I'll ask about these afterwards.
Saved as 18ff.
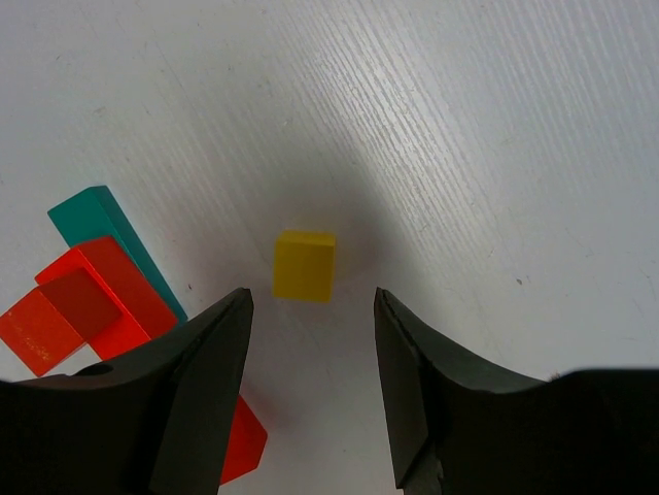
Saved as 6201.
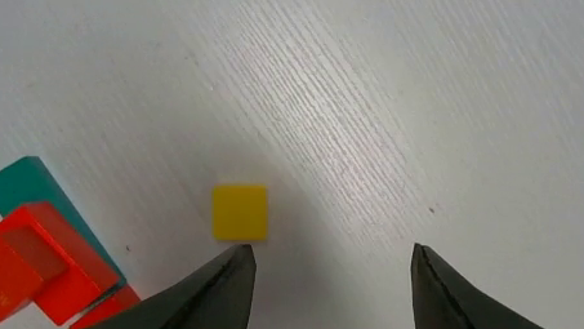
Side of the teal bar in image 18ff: left.
